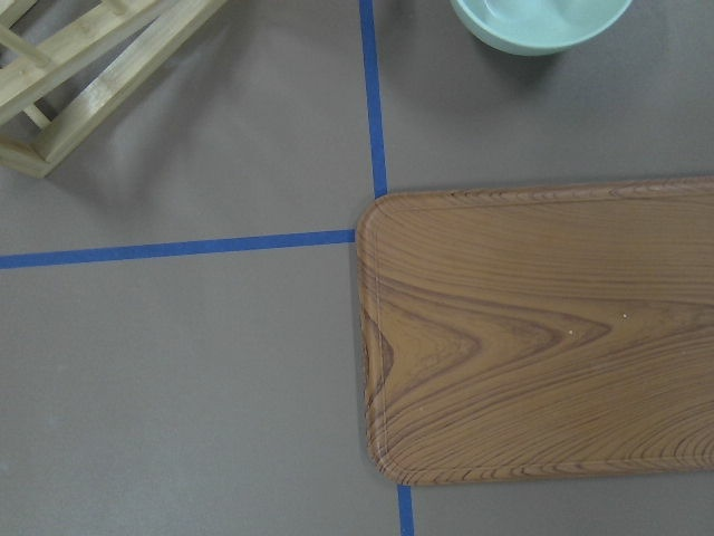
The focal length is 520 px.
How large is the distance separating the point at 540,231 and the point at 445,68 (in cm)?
14.3

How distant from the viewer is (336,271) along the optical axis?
0.40 m

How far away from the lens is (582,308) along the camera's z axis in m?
0.38

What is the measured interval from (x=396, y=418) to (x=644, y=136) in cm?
28.3

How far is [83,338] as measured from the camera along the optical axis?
1.305ft

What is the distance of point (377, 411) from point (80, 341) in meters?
0.23

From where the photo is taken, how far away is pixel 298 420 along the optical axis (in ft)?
1.30

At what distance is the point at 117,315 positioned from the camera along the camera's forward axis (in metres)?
0.40

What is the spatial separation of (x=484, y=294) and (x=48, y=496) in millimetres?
367

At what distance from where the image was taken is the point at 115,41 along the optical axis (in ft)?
1.10

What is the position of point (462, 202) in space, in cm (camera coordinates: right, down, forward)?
(7.8, -5.1, 38.4)

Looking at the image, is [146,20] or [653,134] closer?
[146,20]

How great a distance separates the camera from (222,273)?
397 mm

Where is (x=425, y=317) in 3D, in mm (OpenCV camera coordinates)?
(51, 35, 385)

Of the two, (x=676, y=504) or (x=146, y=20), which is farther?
(x=676, y=504)

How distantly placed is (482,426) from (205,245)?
0.815 feet

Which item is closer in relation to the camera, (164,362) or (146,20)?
(146,20)

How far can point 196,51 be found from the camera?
39.8cm

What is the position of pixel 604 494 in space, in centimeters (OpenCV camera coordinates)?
(18.6, 16.8, 39.1)

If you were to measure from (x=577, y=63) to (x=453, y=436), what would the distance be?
0.30 metres

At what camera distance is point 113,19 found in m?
0.33
